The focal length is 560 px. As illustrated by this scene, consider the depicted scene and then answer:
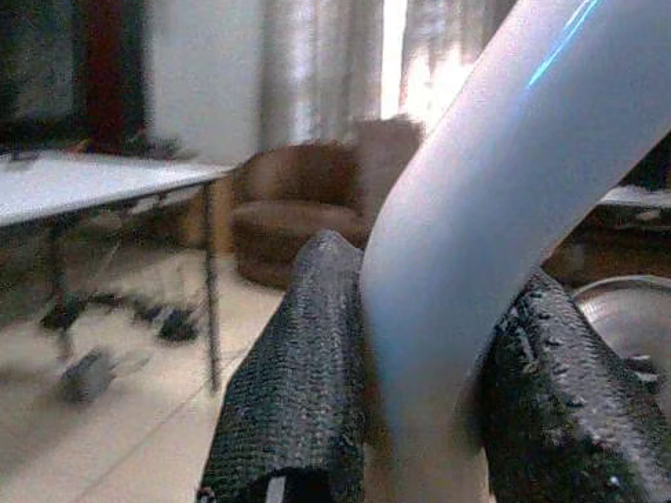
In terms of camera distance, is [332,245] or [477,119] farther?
[332,245]

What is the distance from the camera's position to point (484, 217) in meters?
0.067

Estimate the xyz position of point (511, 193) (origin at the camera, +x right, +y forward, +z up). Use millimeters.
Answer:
(21, 66, 7)

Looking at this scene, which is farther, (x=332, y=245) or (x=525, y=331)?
(x=332, y=245)

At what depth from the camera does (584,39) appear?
6.2 centimetres

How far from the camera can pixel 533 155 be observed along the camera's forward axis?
0.065 meters

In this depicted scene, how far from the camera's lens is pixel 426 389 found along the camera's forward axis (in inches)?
2.95

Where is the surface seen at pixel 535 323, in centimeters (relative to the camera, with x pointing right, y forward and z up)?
(2.5, 6.9, -0.9)

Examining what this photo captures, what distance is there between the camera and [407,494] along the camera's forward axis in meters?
0.083

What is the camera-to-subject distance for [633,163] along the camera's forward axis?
66 mm

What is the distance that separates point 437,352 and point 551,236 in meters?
0.021

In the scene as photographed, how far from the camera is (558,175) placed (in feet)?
0.213

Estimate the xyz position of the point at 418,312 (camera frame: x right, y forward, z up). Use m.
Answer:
(0.011, 0.072, -0.008)

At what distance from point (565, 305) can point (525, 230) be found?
0.014 m

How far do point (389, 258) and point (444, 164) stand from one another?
0.047 feet

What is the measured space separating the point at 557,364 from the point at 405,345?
0.019m

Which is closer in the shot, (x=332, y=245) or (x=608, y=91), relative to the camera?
(x=608, y=91)

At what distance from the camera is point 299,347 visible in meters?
0.064

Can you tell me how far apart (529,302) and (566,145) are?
0.021m

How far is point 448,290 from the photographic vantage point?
70mm
